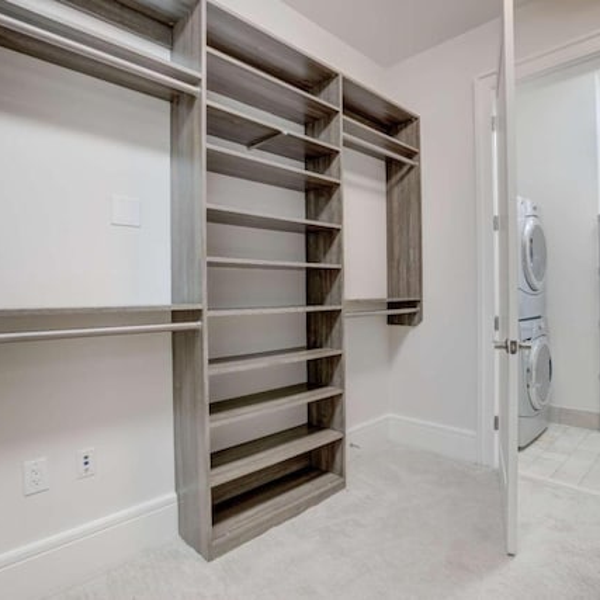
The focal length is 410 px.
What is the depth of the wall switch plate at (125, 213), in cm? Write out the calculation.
Endpoints: (126, 196), (126, 226)
Physical size ≈ 12.5 cm
Size in pixels = 226 − 196 = 30 px
Distance = focal length × physical size / size in pixels = 410 × 12.5 / 30 = 170.8 cm
